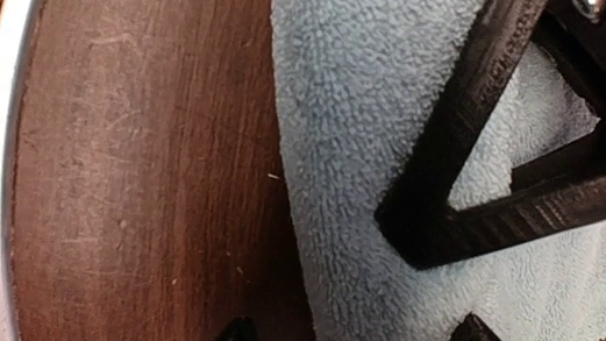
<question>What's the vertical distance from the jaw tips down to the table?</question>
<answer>23mm</answer>
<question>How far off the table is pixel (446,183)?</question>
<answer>39mm</answer>
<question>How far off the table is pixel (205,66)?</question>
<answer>0mm</answer>
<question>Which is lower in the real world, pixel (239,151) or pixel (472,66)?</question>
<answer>Pixel (239,151)</answer>
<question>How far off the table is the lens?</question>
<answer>104mm</answer>
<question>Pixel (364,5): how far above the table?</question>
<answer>33mm</answer>
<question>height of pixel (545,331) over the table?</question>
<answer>18mm</answer>
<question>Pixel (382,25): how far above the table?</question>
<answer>34mm</answer>
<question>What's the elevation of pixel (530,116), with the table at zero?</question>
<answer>19mm</answer>
